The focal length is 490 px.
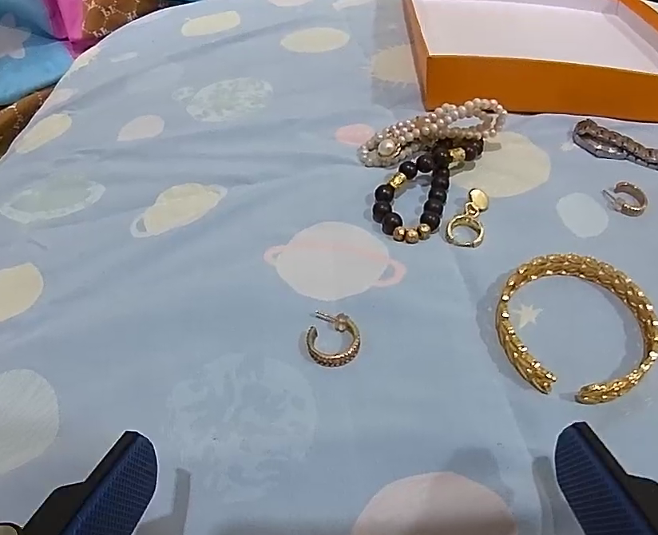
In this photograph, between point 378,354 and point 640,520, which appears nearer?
point 640,520

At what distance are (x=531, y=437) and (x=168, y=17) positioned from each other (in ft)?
1.509

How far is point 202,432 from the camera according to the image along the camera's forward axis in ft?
0.471

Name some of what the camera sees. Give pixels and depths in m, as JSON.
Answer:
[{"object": "empty orange box", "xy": [584, 89], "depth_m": 0.226}, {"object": "blue sheet", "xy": [224, 216], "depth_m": 0.208}]

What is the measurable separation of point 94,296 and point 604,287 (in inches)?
7.88

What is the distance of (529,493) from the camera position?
0.119 m

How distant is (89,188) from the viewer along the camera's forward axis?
237 millimetres

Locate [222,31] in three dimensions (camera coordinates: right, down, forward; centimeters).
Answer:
(-8.8, -19.2, 36.1)

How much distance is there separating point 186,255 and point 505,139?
159mm

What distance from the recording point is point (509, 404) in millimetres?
139

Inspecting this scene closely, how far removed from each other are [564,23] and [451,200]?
10.32 inches

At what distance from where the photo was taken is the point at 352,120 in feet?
0.818

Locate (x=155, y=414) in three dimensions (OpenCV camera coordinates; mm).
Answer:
(-57, 48, 149)

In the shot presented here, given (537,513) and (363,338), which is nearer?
(537,513)

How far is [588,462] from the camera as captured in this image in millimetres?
88

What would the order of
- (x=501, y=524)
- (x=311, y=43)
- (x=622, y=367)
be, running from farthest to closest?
(x=311, y=43) → (x=622, y=367) → (x=501, y=524)

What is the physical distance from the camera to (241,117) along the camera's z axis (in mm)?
261

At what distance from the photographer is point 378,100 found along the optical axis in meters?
0.261
